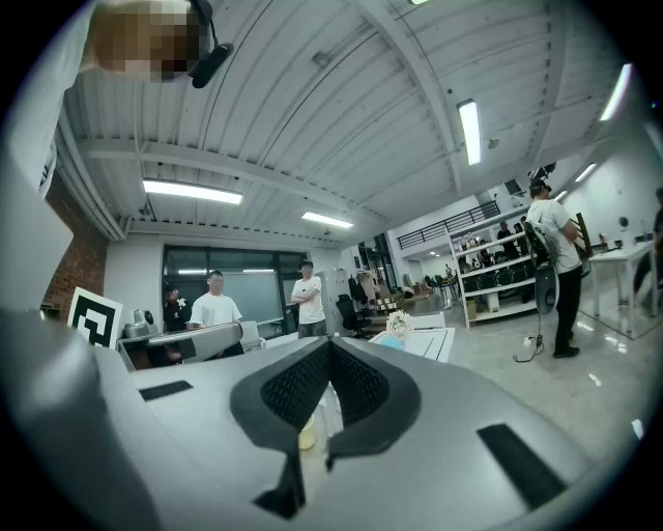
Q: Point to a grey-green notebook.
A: The camera can't see the grey-green notebook from here.
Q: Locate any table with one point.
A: x=424, y=343
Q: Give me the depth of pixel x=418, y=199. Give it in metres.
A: 3.22 meters
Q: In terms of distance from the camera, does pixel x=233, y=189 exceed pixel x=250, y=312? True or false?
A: false
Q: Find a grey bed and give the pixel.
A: I can't tell, because I don't see any grey bed.
